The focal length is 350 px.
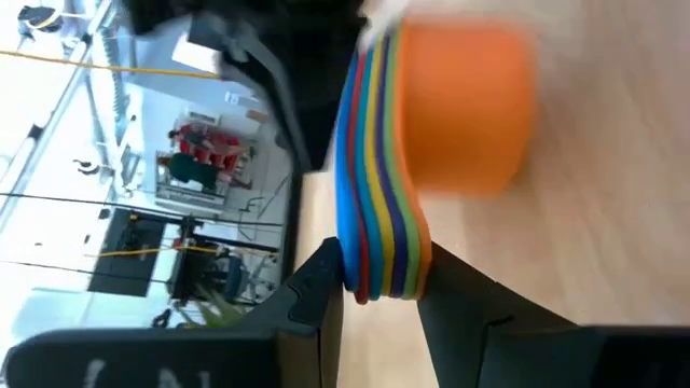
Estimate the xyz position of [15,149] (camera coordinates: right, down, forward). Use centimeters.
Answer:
(-295.0, -43.1, 306.6)

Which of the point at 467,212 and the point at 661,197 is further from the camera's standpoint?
the point at 467,212

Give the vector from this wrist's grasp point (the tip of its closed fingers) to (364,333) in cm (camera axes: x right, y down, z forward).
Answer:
(0.2, 7.5, 13.1)

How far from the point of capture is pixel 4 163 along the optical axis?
9.837ft

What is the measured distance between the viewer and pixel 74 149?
3.25 metres

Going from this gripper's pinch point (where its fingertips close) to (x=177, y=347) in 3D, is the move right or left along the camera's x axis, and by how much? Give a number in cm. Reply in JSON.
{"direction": "left", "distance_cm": 2.8}

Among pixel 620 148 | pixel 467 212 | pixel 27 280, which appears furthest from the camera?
pixel 27 280

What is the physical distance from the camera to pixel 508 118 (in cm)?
12.2

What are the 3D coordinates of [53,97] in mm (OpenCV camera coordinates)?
(-2782, -948, 3259)

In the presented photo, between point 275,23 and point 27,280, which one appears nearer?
point 275,23

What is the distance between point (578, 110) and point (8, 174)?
4155 mm

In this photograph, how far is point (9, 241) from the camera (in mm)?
2891

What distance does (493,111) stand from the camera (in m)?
0.12

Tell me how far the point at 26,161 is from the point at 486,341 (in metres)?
4.16

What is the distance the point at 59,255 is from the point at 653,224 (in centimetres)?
400.1

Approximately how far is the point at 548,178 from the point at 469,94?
0.06 meters

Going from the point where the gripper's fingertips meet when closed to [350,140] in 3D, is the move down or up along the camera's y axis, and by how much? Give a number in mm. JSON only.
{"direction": "up", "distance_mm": 36}

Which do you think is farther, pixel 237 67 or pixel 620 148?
pixel 237 67

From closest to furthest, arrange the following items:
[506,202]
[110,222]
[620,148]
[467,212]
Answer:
[620,148] < [506,202] < [467,212] < [110,222]

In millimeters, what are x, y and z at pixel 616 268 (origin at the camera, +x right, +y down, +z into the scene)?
(88, 23, 113)

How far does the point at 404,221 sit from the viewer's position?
9.0cm

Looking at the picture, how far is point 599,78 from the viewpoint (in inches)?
5.04

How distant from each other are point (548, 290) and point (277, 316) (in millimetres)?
114

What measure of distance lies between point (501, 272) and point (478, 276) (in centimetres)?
8.5

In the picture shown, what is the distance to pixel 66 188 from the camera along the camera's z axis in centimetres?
315.9

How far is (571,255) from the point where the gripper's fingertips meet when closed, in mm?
74

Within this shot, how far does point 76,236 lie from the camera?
3142mm
